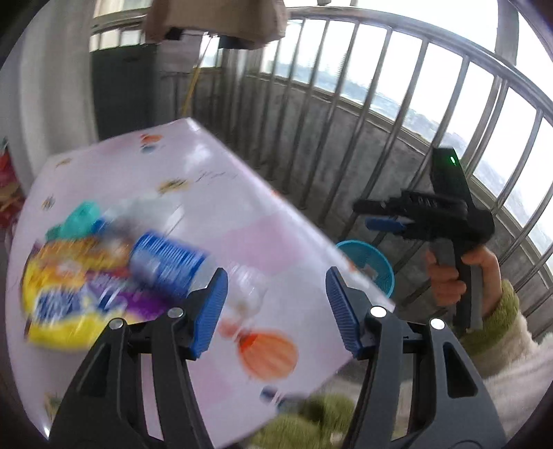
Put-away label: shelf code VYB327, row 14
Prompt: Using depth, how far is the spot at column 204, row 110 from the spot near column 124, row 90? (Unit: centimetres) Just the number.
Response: 101.1

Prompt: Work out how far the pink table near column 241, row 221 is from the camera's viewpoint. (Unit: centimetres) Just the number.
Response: 33.9

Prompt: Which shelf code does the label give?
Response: VYB327

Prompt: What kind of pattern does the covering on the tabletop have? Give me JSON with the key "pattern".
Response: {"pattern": "scattered colourful motifs on a pale background"}

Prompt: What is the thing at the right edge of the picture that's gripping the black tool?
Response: It's a person's hand.

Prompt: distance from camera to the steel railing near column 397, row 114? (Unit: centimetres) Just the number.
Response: 61.5

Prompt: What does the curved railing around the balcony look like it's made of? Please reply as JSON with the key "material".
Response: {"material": "metal"}

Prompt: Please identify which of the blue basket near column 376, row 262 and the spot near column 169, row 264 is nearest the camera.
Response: spot near column 169, row 264

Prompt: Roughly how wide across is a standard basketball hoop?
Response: A standard basketball hoop is about 18 inches (46 cm) across on the inside.

